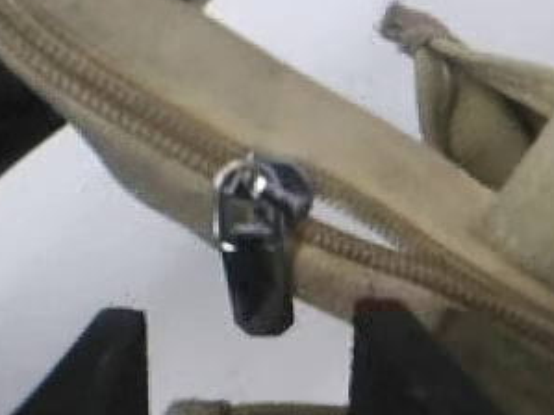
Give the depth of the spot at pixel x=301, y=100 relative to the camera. The z-distance from the camera to the spot at pixel x=301, y=100 is 0.129 m.
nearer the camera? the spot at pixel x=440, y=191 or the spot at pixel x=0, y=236 Between the spot at pixel x=440, y=191 and the spot at pixel x=0, y=236, the one that comes first in depth is the spot at pixel x=440, y=191.
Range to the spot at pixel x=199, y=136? Relative to the camera, the spot at pixel x=199, y=136 sits at a depth of 0.122 m.
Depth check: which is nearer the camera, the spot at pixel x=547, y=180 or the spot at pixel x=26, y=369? Weighing the spot at pixel x=547, y=180 against the spot at pixel x=26, y=369 for camera distance, the nearer is the spot at pixel x=547, y=180.
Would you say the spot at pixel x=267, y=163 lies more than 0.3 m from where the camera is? Nope
